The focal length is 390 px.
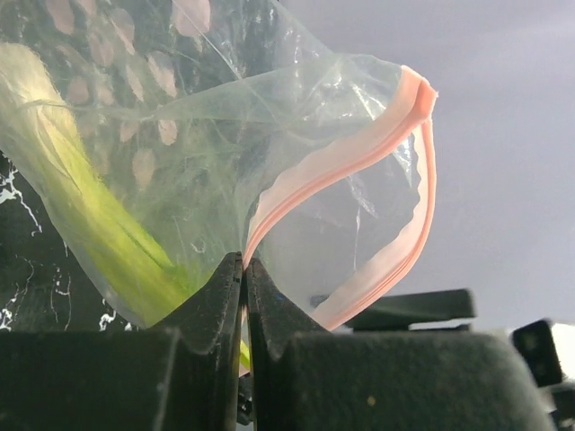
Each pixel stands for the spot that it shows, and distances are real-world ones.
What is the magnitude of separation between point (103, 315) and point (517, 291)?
0.611 m

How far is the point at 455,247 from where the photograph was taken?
2.222 feet

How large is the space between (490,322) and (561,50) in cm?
42.8

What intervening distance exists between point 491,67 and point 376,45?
7.60 inches

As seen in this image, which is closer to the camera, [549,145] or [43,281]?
[43,281]

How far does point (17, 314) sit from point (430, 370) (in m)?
0.401

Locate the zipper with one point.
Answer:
(342, 160)

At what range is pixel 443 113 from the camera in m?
0.676

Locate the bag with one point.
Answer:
(172, 117)

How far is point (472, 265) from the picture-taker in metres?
0.669

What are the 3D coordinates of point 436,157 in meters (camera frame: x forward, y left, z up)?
(0.682, -0.249, 0.098)

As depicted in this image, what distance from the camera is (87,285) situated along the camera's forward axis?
397mm

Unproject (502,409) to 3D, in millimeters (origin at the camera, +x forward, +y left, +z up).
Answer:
(31, -16, -15)

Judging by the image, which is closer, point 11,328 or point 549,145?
point 11,328

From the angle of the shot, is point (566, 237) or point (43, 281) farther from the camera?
point (566, 237)

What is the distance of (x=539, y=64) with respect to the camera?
62.3cm

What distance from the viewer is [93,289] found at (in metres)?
0.404

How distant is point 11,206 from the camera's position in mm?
316

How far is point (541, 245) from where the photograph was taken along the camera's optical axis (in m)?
0.628
